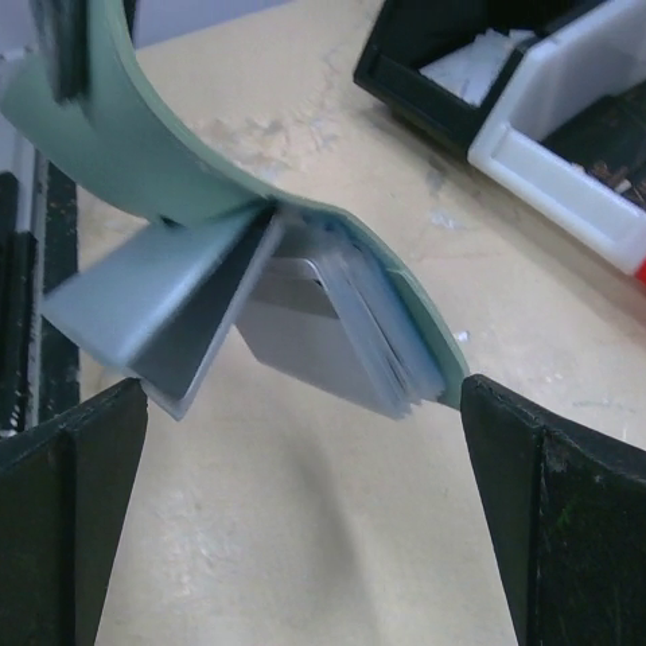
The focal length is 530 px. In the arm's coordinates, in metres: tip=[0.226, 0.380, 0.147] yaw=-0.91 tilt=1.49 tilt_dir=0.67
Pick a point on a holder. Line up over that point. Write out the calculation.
Holder: pixel (137, 150)
Spot straight below the gripper: (349, 512)
Gap right in the image ≈ -0.026 m
Gap up in the image ≈ 0.027 m
Image right, in the arm's axes = (cos(yaw), sin(yaw)) = (cos(-0.91), sin(-0.91)) = (0.614, -0.790)
Image up, in the arm's axes = (-sin(yaw), cos(yaw)) = (0.790, 0.614)
Move = gap right × image right + gap up × image up = -0.026 × (0.614, -0.790) + 0.027 × (0.790, 0.614) = (0.005, 0.037) m
New position = tip + move = (0.226, 0.380) + (0.005, 0.037) = (0.231, 0.417) m
Length of the move = √(0.005² + 0.037²) = 0.037 m
Lined up to begin with (within 0.02 m)? 0.037 ≥ 0.02, so no
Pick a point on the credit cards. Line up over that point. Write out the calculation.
Credit cards: pixel (330, 337)
Spot straight below the gripper: (349, 512)
Gap right in the image ≈ 0.008 m, after correcting for the viewing angle (in raw pixels, the point is left of the landing spot)
Gap up in the image ≈ 0.014 m
Image right, in the arm's axes = (cos(yaw), sin(yaw)) = (cos(-0.91), sin(-0.91)) = (0.614, -0.790)
Image up, in the arm's axes = (-sin(yaw), cos(yaw)) = (0.790, 0.614)
Move = gap right × image right + gap up × image up = 0.008 × (0.614, -0.790) + 0.014 × (0.790, 0.614) = (0.016, 0.002) m
New position = tip + move = (0.226, 0.380) + (0.016, 0.002) = (0.242, 0.382) m
Length of the move = √(0.016² + 0.002²) = 0.016 m
Lined up to begin with (within 0.02 m)? 0.016 < 0.02, so yes
